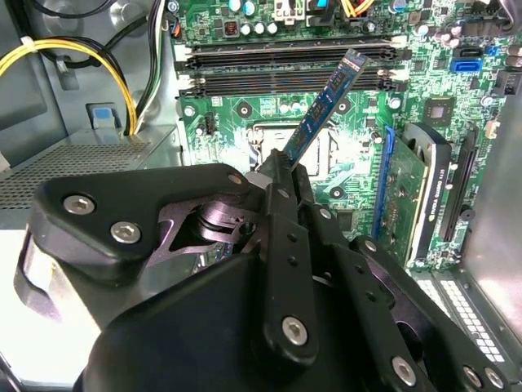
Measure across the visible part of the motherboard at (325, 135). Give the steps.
Real size ≈ 24.4 cm
Endpoints: (183, 135), (496, 135)
Size in pixels = 496 - 183 = 313 px
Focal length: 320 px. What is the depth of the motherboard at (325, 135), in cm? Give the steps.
Depth = focal length × real size / size in pixels = 320 × 24.4 / 313 = 24.9 cm
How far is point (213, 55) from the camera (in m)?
0.220
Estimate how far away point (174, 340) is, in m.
0.060
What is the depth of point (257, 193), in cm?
13.2
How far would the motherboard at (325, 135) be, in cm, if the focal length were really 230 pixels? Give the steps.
Depth = focal length × real size / size in pixels = 230 × 24.4 / 313 = 17.9 cm
